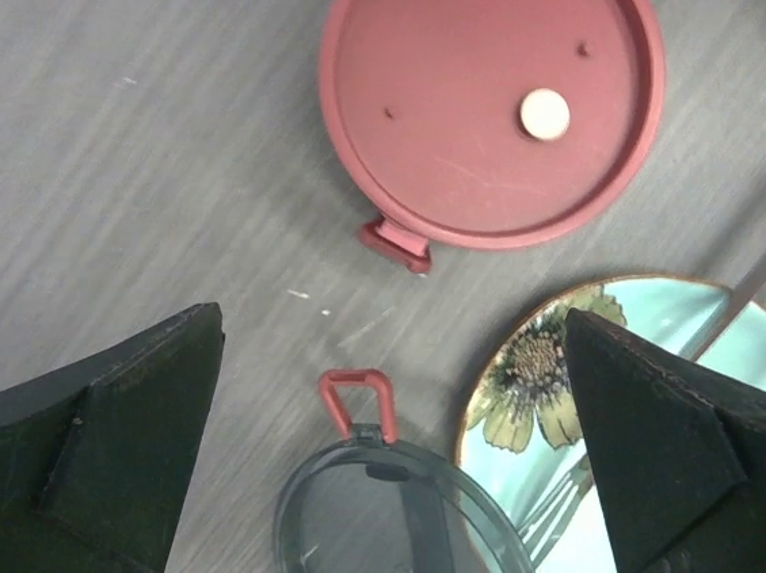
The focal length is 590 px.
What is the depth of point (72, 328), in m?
0.32
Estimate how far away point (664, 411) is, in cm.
9.5
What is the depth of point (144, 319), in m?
0.32
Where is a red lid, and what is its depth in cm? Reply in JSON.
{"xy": [492, 11], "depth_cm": 25.0}
